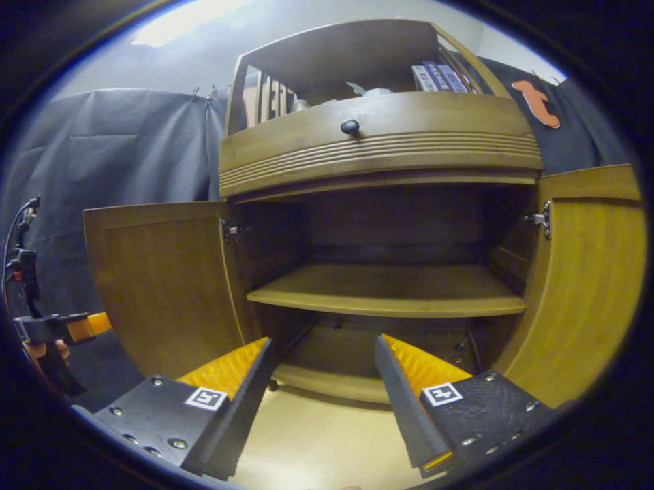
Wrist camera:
How long would a straight line from the surface at 251,259 to the surface at 355,267 be? Roughly is fine.
3in

Give me the depth of the surface at 251,259. Roughly is fine.
5in

which is nearer, the surface at 240,255 or the surface at 201,167
the surface at 240,255

Which has more distance from the camera: the surface at 185,277 or the surface at 355,267?
the surface at 355,267

Depth to the surface at 281,291, please. Roughly is fine.
5in

Is the surface at 259,239 less than 10in out from the lens? Return a boolean.
true

